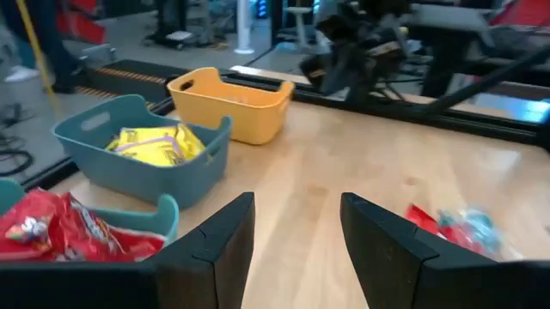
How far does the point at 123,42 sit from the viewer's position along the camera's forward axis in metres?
4.018

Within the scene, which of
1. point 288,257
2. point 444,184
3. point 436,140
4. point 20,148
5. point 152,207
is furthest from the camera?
point 20,148

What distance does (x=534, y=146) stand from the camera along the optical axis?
1.854 ft

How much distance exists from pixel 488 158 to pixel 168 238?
0.565 meters

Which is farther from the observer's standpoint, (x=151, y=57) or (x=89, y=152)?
(x=151, y=57)

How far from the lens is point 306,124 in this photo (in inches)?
22.96

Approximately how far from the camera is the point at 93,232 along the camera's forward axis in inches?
9.09

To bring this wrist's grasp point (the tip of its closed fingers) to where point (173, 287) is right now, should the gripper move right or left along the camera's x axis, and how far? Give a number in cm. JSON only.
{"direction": "left", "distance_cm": 2.6}

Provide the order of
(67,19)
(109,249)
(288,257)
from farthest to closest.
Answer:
(67,19) → (288,257) → (109,249)

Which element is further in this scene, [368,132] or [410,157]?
[368,132]

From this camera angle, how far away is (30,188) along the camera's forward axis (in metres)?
0.354

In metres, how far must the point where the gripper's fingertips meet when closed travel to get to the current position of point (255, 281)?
0.208

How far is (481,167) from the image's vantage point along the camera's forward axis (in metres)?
0.486

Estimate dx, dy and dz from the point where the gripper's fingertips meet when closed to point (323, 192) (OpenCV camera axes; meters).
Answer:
(0.057, 0.032, 0.296)

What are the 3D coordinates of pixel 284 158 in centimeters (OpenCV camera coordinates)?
(1.3, 0.1, 47.4)

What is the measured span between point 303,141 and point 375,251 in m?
0.451

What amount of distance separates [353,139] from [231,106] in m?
0.247

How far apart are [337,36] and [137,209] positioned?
375 millimetres

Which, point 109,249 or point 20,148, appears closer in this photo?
point 109,249

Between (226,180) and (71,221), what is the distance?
8.32 inches

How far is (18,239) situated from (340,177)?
1.239ft

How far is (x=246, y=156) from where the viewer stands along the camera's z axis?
469mm

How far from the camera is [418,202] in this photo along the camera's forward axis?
0.400 meters

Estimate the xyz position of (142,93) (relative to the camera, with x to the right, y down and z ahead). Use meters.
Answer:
(-1.269, -0.598, 2.607)

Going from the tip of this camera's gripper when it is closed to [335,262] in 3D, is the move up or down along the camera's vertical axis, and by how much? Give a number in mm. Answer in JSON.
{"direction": "down", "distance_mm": 97}

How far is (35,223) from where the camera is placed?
230mm

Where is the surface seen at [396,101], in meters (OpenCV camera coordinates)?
(0.279, -0.130, 0.648)
